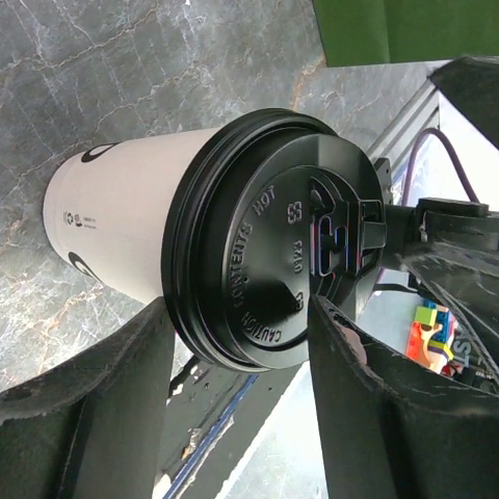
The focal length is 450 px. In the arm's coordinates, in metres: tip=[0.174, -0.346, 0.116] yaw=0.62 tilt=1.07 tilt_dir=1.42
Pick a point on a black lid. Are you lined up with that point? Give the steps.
Black lid: pixel (264, 248)
Going straight down, the gripper lands at: (239, 306)
Error right in the image ≈ -0.005 m (measured in the arm's xy plane; from this camera angle, the point appears right of the landing spot)
Error up in the image ≈ 0.022 m
Image right, in the arm's axes = (cos(yaw), sin(yaw)) = (cos(0.62), sin(0.62)) = (0.814, 0.581)
Image up, in the arm's axes = (-sin(yaw), cos(yaw)) = (-0.581, 0.814)
Move = error right × image right + error up × image up = -0.005 × (0.814, 0.581) + 0.022 × (-0.581, 0.814) = (-0.017, 0.015) m
Target = tip + move = (0.174, -0.346) + (-0.017, 0.015) = (0.157, -0.331) m
Length of the move = √((-0.017)² + 0.015²) = 0.023 m
Lined up (within 0.02 m)? 0.023 ≥ 0.02, so no
